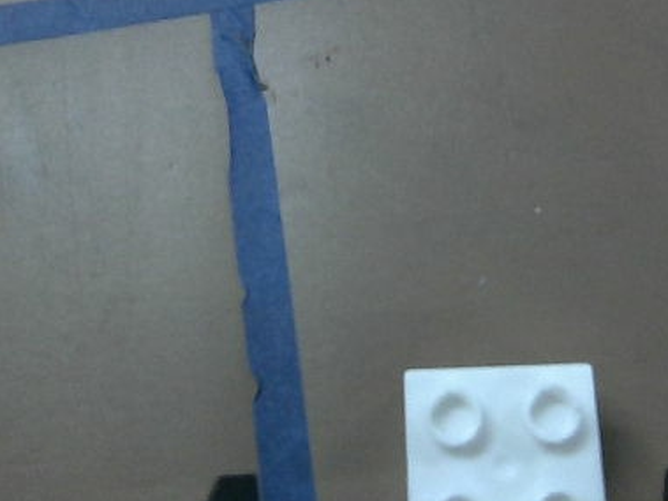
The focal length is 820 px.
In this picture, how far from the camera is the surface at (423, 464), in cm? 13.6 centimetres
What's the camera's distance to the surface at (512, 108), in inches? 6.6 inches
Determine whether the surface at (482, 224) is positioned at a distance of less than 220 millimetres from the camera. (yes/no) yes
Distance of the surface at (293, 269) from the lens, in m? 0.166 metres
